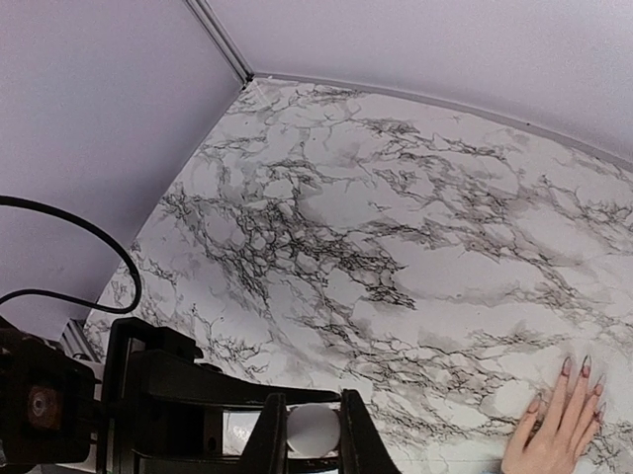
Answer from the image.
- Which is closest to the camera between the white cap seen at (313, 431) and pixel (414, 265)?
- the white cap seen at (313, 431)
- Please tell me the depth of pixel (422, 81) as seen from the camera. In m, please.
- 0.53 m
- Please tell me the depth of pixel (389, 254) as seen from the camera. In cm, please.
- 44 cm
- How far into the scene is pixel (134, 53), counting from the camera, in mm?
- 564 mm
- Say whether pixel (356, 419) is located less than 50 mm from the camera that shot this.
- no
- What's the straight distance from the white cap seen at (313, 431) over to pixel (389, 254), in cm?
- 38 cm
